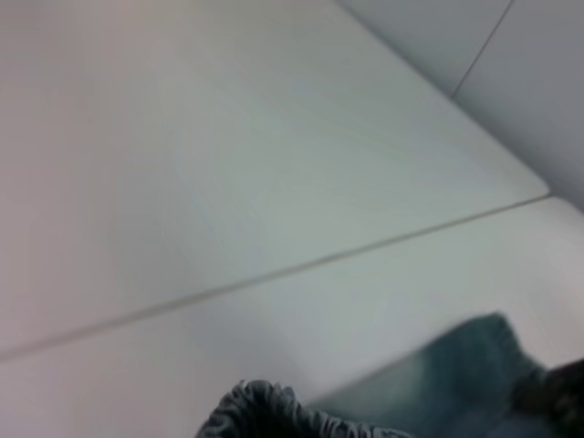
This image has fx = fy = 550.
Could you work out the distance between the surface at (349, 133) and the surface at (199, 324) in cm?

39

I want to know how far the surface at (543, 274) is from the camera. I need it in cm.

65

Camera distance of the surface at (125, 35) in cm?

71

Determine the distance from the surface at (37, 347) to the surface at (67, 136). I need it in cm.

23

For this photo, is the surface at (335, 285) or the surface at (349, 133) closer to the camera?

surface at (335, 285)

